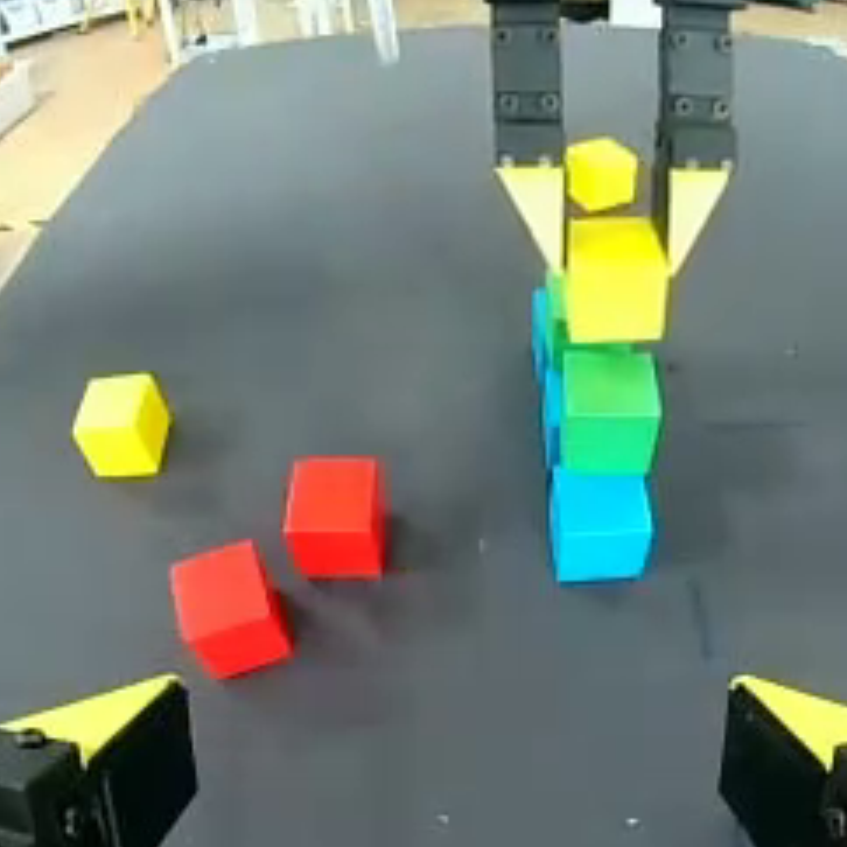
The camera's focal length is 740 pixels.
Is it false that the green cube at (614,404) sits left of the photo's centre? Answer: yes
From this camera angle, which side of the blue cube at (596,509) should you avoid searching to find the yellow cube at (124,418): left or right? Answer: right
Suppose the arm on whichever side of the frame is closer handles the blue cube at (596,509). Is that the left-side arm? Answer: no
If the red cube at (334,509) and the yellow cube at (124,418) were packed in a box in reverse order from how the photo shows them, which side would the red cube at (334,509) be on, left or right? Answer: left
If the image were flipped only top to bottom, which side of the red cube at (334,509) would the green cube at (614,404) be on, right or left? Answer: right
